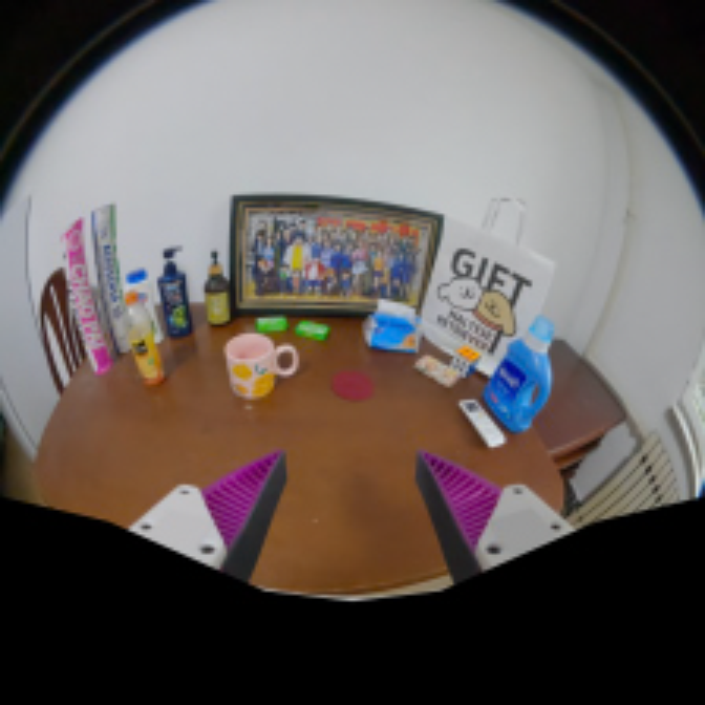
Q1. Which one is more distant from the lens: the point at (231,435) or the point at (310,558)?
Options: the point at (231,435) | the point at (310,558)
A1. the point at (231,435)

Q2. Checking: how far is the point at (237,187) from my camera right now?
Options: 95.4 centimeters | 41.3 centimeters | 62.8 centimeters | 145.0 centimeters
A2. 62.8 centimeters

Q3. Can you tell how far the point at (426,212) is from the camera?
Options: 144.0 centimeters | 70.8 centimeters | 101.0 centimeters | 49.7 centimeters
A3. 70.8 centimeters

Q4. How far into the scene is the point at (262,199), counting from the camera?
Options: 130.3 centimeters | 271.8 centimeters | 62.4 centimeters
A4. 62.4 centimeters

